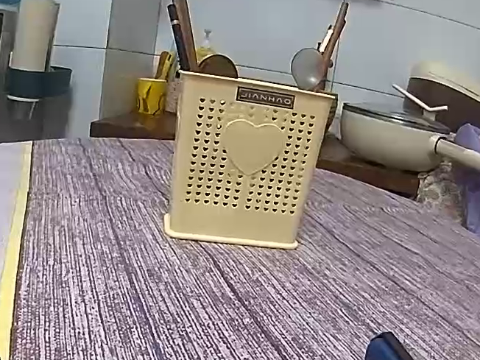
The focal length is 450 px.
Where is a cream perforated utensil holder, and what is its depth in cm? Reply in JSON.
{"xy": [249, 140], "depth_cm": 39.8}
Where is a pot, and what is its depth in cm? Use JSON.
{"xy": [396, 140], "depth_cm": 91.8}
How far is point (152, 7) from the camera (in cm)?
132.0
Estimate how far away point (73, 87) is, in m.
1.12
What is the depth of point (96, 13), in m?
1.05
